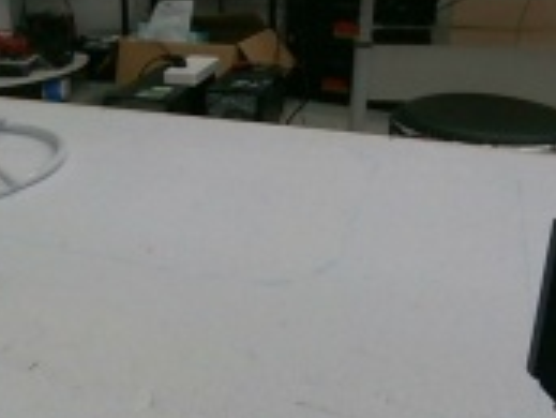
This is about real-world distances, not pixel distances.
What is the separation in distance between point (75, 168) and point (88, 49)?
8.156ft

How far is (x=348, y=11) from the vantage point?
2.810 m

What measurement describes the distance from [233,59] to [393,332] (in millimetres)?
2411

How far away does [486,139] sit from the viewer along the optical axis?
4.027ft

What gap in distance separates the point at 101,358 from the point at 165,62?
181.7 cm

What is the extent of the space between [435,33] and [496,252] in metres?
2.379

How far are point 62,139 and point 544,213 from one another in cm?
26.0

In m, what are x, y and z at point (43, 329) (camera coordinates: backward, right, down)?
(-0.233, -0.082, 0.042)

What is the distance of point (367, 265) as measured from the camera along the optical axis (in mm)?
289

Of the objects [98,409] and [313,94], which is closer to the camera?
[98,409]

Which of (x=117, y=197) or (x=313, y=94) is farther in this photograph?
(x=313, y=94)

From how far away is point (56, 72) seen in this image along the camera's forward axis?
8.050ft

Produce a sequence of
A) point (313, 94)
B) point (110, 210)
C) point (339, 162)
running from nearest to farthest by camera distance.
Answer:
1. point (110, 210)
2. point (339, 162)
3. point (313, 94)

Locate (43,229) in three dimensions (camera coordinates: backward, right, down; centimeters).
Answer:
(-30.6, -10.7, 0.9)

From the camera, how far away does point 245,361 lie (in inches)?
8.82

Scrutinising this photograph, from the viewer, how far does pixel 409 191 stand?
36.7 cm

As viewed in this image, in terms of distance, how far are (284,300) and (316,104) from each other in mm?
2664

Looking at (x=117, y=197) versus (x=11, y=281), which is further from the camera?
(x=117, y=197)

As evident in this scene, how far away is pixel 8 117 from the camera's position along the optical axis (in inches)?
18.62

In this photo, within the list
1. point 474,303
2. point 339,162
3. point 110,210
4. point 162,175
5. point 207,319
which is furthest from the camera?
point 339,162

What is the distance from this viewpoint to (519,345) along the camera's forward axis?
0.794 feet

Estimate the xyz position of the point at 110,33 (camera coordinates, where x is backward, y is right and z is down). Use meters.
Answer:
(-3.244, -0.793, -0.829)

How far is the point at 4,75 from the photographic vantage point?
7.994 feet
